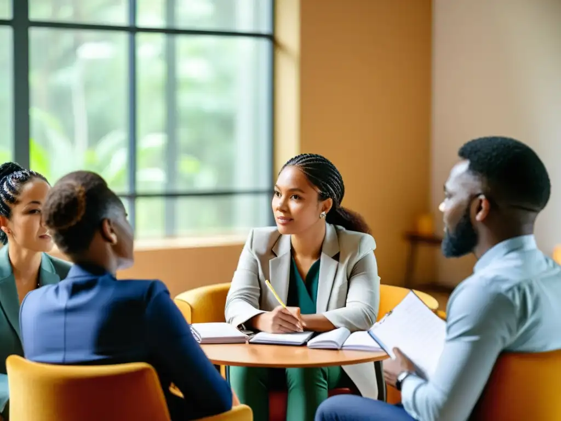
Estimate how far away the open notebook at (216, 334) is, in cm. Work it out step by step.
Opposite edges: (193, 336), (247, 334)
Actual size ≈ 19.7 cm
Size in pixels = √((247 − 193)² + (336 − 334)²) = 54 px
Focal length ≈ 740 px
Depth = focal length × actual size / size in pixels = 740 × 19.7 / 54 = 270.0 cm
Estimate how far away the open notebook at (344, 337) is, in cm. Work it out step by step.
Opposite edges: (306, 343), (380, 347)
Actual size ≈ 25.7 cm
Size in pixels = √((380 − 306)² + (347 − 343)²) = 74 px
Depth = focal length × actual size / size in pixels = 740 × 25.7 / 74 = 257.0 cm
